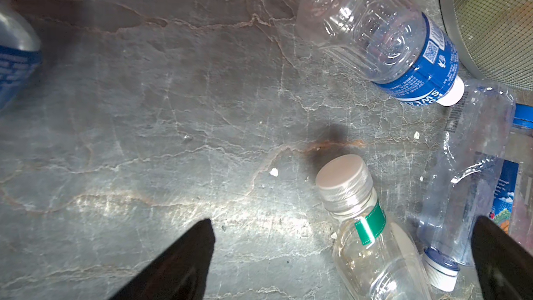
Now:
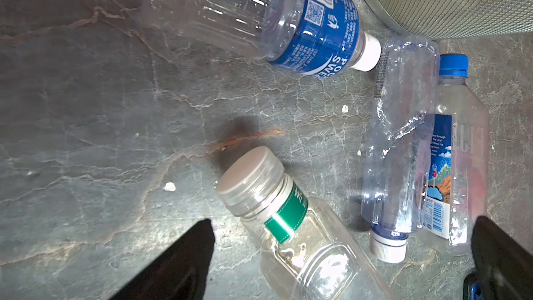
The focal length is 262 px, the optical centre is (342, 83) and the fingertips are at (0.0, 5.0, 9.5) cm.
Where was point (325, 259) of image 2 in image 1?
[395, 269]
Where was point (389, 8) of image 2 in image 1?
[473, 52]
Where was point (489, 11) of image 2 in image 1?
out of view
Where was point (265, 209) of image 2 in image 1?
[357, 212]
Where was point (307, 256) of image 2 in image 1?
[383, 261]
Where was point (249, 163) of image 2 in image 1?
[348, 168]
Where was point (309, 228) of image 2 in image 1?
[386, 238]
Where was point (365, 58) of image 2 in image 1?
[449, 95]
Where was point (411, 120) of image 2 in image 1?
[483, 160]
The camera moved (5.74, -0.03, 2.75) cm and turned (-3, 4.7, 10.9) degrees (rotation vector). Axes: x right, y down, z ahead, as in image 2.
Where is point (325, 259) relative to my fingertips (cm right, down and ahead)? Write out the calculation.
Same point in image 1: (395, 269)
Lens distortion: small
With the camera's turn undone = (395, 269) rotated by (3, -4.7, -10.9) degrees = (403, 236)
Shift in x = 403 - 325 = 78 px
Pixels from centre = 403 - 342 = 61 px
Depth = (focal length * move right - pixels from centre * move ahead) / shift = (262 * 5.74 - 61 * 2.75) / 78 = (1503.88 - 167.75) / 78 = 1336.13 / 78 = 17.1 cm
Right of the camera ≈ -1.1 cm
Down from the camera ≈ 10.8 cm
Offset = (right, down, depth) - fingertips = (-1.1, 10.8, 17.1) - (0.0, 5.0, 9.5) = (-1.1, 5.8, 7.6) cm
Would closing now pinch that exact spot? no
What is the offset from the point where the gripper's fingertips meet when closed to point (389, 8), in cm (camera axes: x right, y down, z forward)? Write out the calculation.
Same point in image 1: (473, 52)
Lens distortion: small
With the camera's turn undone = (473, 52) rotated by (3, -4.7, -10.9) degrees = (439, 18)
Shift in x = 439 - 389 = 50 px
Pixels from centre = 439 - 342 = 97 px
Depth = (focal length * move right - pixels from centre * move ahead) / shift = (262 * 5.74 - 97 * 2.75) / 50 = (1503.88 - 266.75) / 50 = 1237.13 / 50 = 24.7 cm
Right of the camera ≈ 4.4 cm
Down from the camera ≈ -6.5 cm
Offset = (right, down, depth) - fingertips = (4.4, -6.5, 24.7) - (0.0, 5.0, 9.5) = (4.4, -11.5, 15.2) cm
Would closing now pinch that exact spot? no
